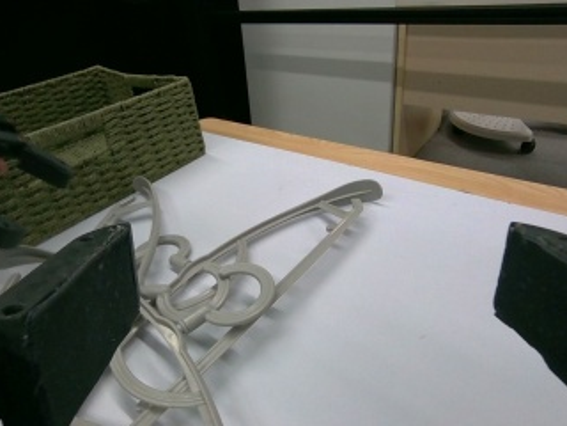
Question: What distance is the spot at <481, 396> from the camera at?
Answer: 25.0 centimetres.

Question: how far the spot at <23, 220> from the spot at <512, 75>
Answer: 142.1 centimetres.

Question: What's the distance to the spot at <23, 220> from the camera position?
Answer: 42.5 centimetres.

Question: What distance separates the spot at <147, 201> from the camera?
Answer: 49.3 centimetres.

